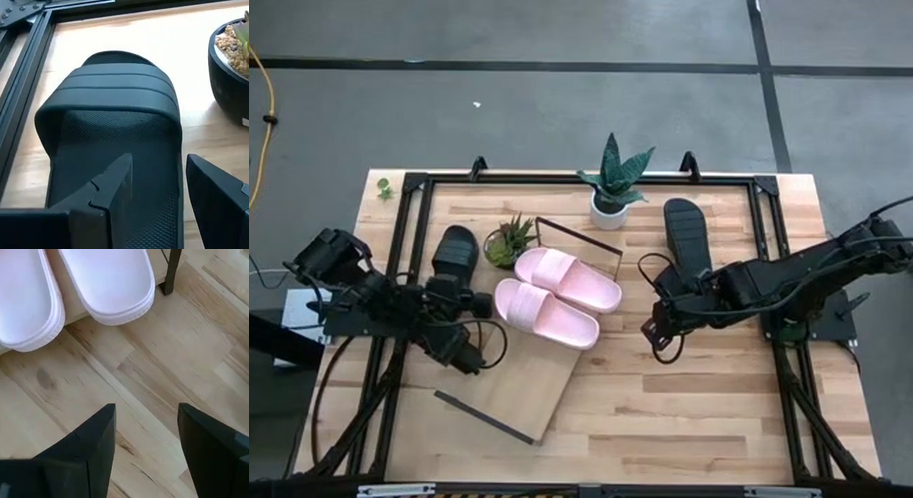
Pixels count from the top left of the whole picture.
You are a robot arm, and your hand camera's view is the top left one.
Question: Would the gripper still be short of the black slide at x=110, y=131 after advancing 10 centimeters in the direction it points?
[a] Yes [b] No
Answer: [b] No

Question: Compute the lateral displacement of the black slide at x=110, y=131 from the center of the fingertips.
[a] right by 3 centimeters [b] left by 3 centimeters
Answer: [b] left by 3 centimeters

